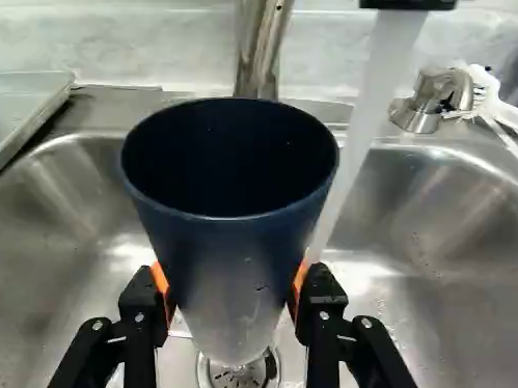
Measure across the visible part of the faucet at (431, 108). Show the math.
Real span ≈ 6.9 cm
Endpoints: (431, 68), (431, 132)
Span in pixels = 132 − 68 = 64 px
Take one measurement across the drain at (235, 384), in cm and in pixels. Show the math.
Real span ≈ 10.3 cm
Endpoints: (200, 387), (278, 382)
Span in pixels = √((278 − 200)² + (387 − 382)²) = 78 px
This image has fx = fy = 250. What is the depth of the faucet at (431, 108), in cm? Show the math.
Distance from the camera = focal length × real span ÷ span in pixels = 250 × 6.9 ÷ 64 = 27.0 cm
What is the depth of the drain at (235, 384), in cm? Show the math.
Distance from the camera = focal length × real span ÷ span in pixels = 250 × 10.3 ÷ 78 = 33.0 cm
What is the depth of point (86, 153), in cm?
31.1
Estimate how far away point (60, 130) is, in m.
0.30
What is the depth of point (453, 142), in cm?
28.0
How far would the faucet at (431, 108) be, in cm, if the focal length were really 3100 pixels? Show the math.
Distance from the camera = focal length × real span ÷ span in pixels = 3100 × 6.9 ÷ 64 = 334.2 cm
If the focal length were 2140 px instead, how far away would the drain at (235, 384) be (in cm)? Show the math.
Distance from the camera = focal length × real span ÷ span in pixels = 2140 × 10.3 ÷ 78 = 282.6 cm
